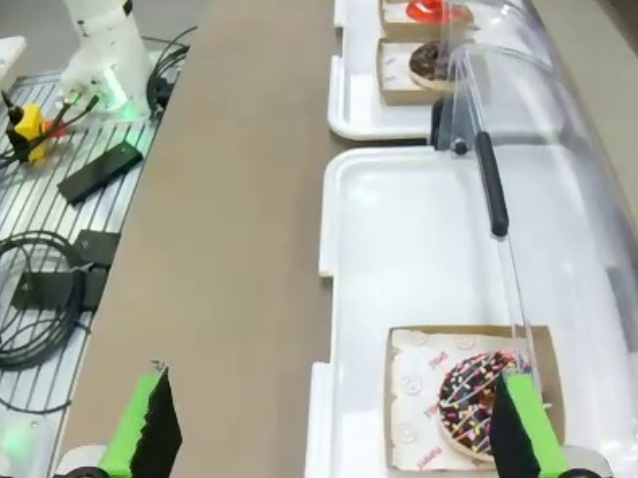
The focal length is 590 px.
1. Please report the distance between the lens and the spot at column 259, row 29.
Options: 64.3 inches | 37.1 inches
37.1 inches
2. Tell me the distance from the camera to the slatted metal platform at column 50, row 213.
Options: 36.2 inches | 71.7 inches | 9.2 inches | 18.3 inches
36.2 inches
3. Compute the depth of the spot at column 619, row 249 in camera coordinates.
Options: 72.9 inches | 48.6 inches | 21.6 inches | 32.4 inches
21.6 inches
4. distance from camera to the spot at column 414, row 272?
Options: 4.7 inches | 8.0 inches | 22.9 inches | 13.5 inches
22.9 inches
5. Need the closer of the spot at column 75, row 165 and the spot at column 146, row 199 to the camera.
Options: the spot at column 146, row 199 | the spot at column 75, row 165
the spot at column 146, row 199
